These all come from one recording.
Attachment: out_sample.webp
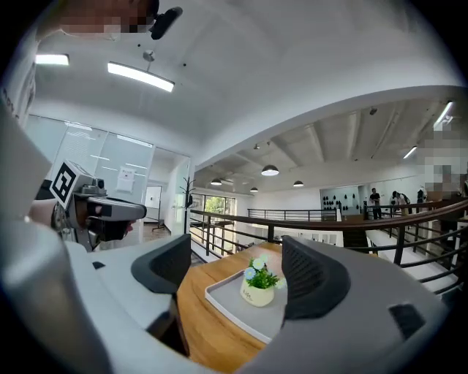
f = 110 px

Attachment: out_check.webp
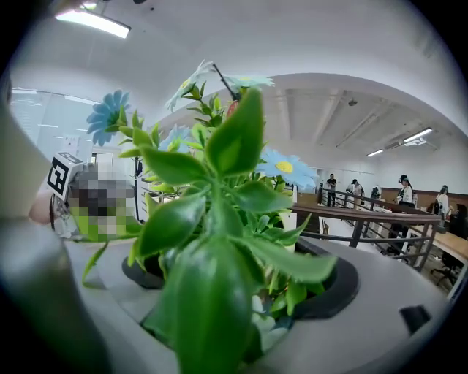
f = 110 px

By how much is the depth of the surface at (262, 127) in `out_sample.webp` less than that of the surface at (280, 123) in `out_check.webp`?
2.70 metres
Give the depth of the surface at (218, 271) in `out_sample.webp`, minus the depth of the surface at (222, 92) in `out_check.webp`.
-0.53 metres
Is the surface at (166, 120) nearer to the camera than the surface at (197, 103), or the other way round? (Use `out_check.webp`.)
the surface at (197, 103)
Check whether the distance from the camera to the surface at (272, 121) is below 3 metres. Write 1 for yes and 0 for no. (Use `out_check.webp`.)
0
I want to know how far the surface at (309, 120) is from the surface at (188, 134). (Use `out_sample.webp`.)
about 2.77 metres
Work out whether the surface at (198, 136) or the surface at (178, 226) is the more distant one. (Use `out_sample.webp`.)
the surface at (198, 136)
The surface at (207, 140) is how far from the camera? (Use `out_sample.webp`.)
about 2.60 metres
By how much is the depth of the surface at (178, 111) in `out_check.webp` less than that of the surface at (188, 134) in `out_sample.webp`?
1.32 metres
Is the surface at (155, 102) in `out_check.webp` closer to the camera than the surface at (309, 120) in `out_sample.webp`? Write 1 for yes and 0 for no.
0
